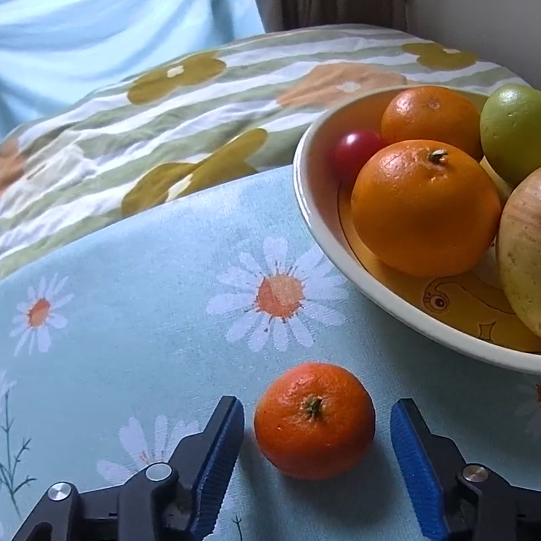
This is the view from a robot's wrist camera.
the small mandarin est. width - 3.8 cm
lens-to-glossy cream bowl distance - 13.5 cm
